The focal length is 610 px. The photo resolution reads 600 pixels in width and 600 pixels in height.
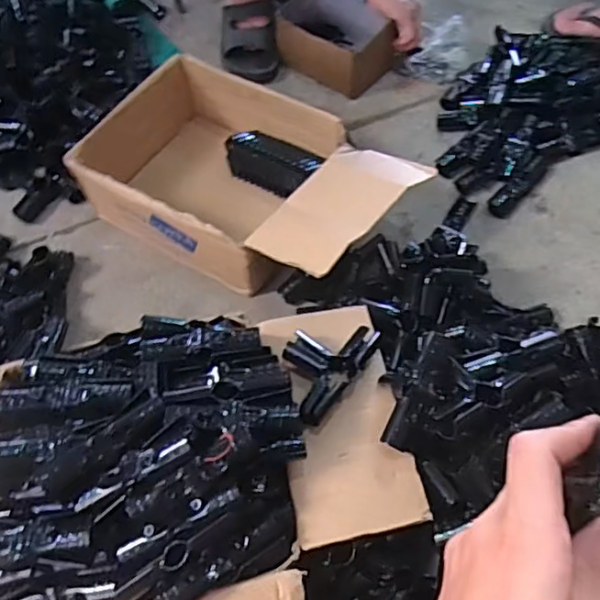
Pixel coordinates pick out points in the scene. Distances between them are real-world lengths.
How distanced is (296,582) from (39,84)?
35.65 inches

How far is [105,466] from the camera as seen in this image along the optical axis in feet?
1.898

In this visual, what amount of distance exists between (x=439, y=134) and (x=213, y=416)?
69.5 cm

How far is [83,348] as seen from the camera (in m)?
0.701

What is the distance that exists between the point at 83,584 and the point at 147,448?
0.478ft

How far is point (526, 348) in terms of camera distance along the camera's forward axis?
70.7cm

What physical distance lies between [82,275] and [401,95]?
659 millimetres

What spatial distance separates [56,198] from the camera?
3.365 ft

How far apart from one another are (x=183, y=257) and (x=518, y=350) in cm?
48.0

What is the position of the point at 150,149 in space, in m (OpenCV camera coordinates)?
(-0.249, -0.252, 1.021)

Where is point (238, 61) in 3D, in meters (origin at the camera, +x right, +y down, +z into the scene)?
(-0.117, -0.458, 1.172)

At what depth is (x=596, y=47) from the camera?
107.9cm

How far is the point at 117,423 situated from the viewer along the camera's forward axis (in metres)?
0.591

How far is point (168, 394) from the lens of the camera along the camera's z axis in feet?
2.036

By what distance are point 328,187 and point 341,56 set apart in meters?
0.360

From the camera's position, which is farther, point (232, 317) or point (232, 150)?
point (232, 150)

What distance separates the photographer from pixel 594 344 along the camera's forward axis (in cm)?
76.3

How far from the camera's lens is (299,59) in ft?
3.698

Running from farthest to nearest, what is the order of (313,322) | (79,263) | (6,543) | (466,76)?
1. (466,76)
2. (79,263)
3. (313,322)
4. (6,543)

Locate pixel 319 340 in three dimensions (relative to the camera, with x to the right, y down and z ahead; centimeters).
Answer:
(2.2, 4.6, 69.3)

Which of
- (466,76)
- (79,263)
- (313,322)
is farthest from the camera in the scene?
(466,76)

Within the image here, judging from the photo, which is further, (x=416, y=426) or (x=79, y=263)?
(x=79, y=263)

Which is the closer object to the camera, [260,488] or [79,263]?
[260,488]
